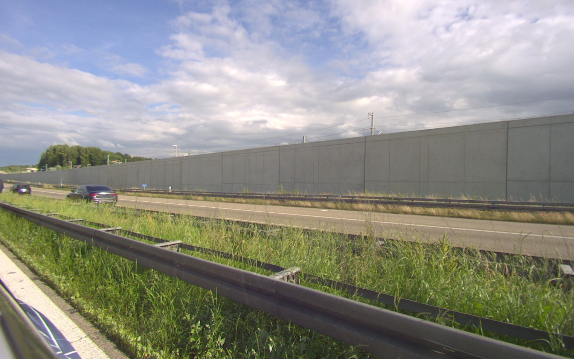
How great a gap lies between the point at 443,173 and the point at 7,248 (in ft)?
78.0

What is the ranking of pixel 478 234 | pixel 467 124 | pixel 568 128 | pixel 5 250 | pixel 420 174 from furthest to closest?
pixel 420 174
pixel 467 124
pixel 568 128
pixel 478 234
pixel 5 250

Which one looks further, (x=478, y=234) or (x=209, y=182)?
(x=209, y=182)

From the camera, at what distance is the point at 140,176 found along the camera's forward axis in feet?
178

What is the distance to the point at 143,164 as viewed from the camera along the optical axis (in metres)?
54.0

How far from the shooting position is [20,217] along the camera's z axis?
28.8 ft

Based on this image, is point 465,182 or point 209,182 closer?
point 465,182

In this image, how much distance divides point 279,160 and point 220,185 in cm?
1068

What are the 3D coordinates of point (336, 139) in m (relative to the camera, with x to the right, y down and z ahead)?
(5.05, -3.54, 27.91)

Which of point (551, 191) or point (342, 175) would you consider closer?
point (551, 191)

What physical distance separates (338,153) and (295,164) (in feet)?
16.9

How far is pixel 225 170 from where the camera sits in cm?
3859

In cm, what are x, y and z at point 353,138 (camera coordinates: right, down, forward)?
(636, -353, 2684)

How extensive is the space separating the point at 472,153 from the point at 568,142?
4864 millimetres

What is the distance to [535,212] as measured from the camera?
13.9 metres

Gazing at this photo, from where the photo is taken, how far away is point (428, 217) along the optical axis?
15452 millimetres

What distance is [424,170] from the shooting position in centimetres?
2285

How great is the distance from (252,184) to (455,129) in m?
21.5

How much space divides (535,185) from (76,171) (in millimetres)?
93205

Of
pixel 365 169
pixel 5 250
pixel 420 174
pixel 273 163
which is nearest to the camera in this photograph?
pixel 5 250

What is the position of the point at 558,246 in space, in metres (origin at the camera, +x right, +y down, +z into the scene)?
(7.23, 1.72, 7.81)

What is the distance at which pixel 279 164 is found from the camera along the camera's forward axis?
32.6 m

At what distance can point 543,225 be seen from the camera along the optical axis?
12.4 m
